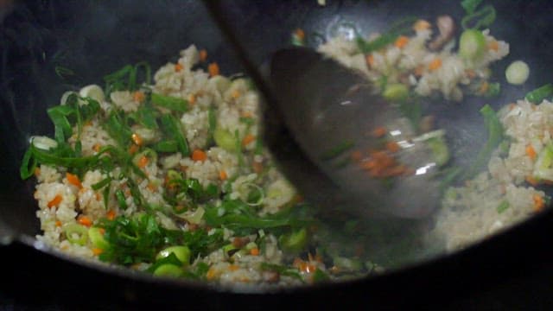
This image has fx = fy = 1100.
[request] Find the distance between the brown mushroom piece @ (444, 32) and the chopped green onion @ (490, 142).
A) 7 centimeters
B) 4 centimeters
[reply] A
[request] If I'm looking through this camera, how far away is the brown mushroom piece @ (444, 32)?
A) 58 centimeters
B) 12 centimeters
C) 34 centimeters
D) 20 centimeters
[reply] A
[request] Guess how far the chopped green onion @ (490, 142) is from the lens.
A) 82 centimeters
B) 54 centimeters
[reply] B
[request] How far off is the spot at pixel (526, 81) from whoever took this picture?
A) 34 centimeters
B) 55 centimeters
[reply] B
